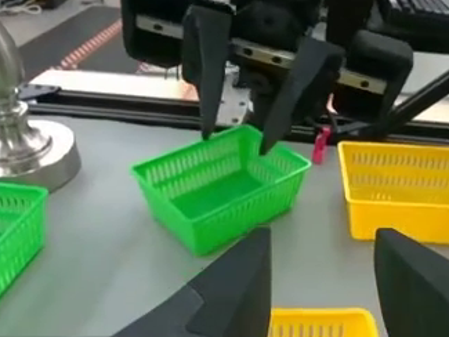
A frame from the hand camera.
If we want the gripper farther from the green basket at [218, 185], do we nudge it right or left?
Right.
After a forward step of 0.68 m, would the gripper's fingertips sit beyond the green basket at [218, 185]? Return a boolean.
True
